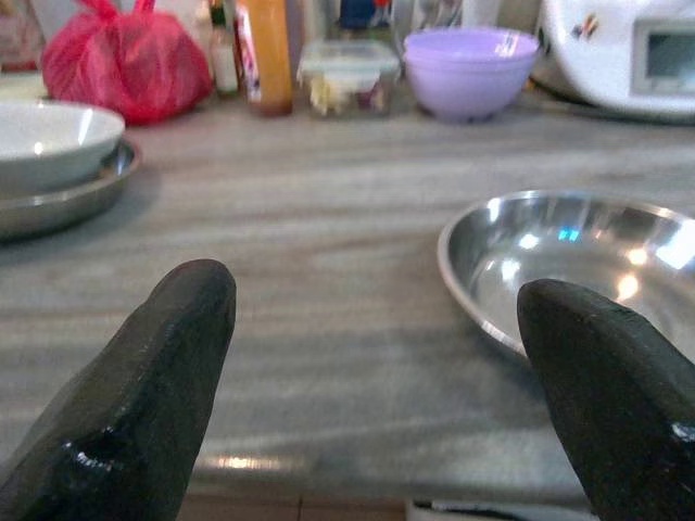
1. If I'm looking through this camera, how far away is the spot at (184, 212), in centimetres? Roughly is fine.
32 cm
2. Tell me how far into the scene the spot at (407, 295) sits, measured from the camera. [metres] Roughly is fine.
0.24 m
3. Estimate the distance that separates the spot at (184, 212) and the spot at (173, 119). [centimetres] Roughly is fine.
23 cm
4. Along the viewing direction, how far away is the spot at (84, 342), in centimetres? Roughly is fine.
22 cm
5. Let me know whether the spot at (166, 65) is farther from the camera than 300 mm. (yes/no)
yes
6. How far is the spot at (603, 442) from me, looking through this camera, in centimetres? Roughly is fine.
7 cm
